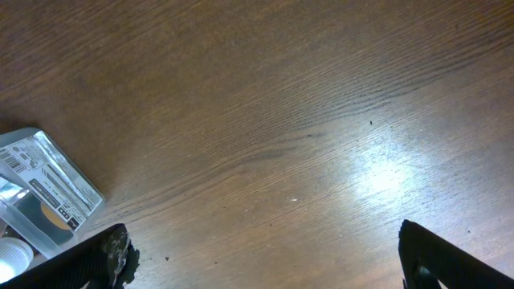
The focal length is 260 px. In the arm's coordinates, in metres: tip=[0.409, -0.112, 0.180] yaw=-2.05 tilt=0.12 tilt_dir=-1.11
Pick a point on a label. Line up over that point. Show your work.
Label: at (38, 165)
Where the gripper would land: (242, 118)
Error right in the picture ~ -0.183 m
Error up in the picture ~ -0.030 m
Picture right, in the arm's axes = (cos(yaw), sin(yaw)) = (cos(-2.05), sin(-2.05)) = (-0.461, -0.887)
Picture up, in the arm's axes = (-sin(yaw), cos(yaw)) = (0.887, -0.461)
Move = error right * picture right + error up * picture up = -0.183 * (-0.461, -0.887) + (-0.030) * (0.887, -0.461) = (0.058, 0.176) m
Target = tip + move = (0.409, -0.112) + (0.058, 0.176) = (0.467, 0.064) m
Length of the move = sqrt(0.058**2 + 0.176**2) = 0.185 m
Lined up before moving (within 0.02 m)? 0.185 >= 0.02, so no
